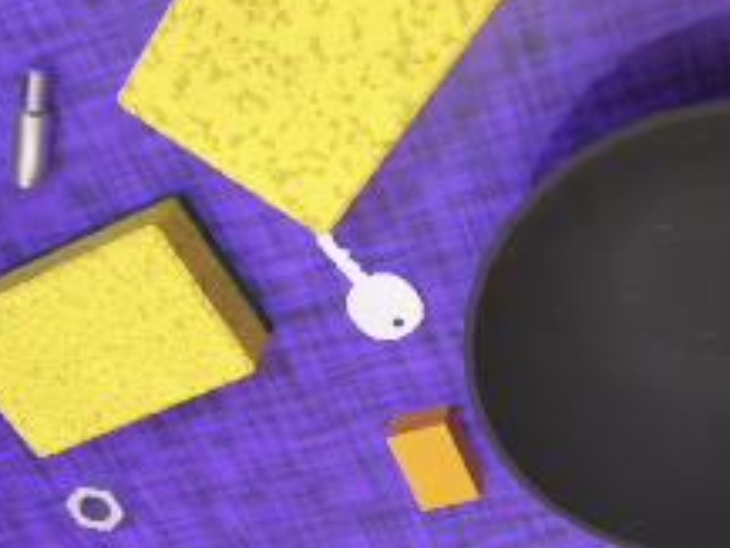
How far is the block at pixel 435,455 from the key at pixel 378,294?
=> approximately 6.3 centimeters
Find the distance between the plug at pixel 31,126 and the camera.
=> approximately 38.1 centimeters
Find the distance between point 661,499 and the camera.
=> approximately 37.6 centimeters
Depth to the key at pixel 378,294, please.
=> approximately 39.8 centimeters
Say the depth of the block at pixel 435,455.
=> approximately 41.4 centimeters
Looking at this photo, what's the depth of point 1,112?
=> approximately 39.4 centimeters
